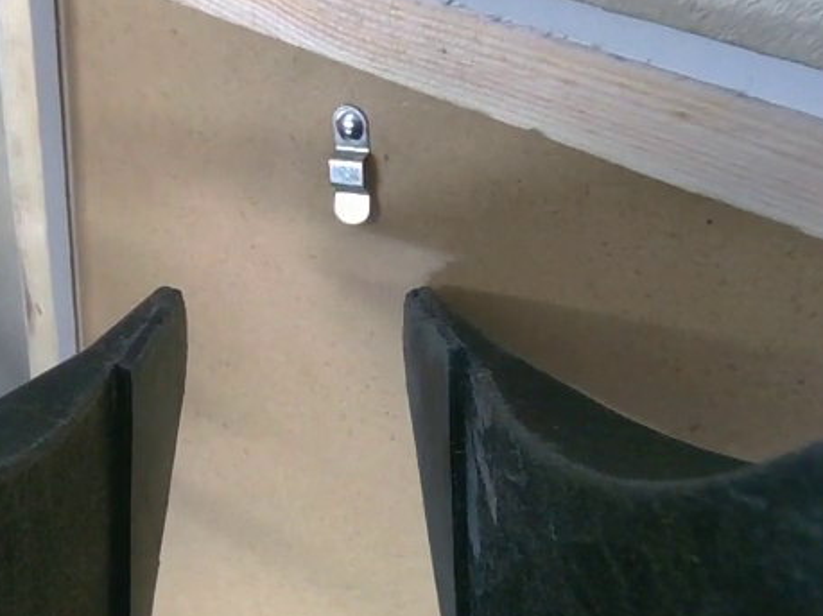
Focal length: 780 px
**Question:** How far is the small metal clip located at (348, 122) from the end of the gripper fingers? (in centimeters) A rough figure will do. Spell it out.
**Answer:** four centimetres

**Question:** quick check: the brown backing board located at (734, 328) left or right of the tool tip
**Answer:** right

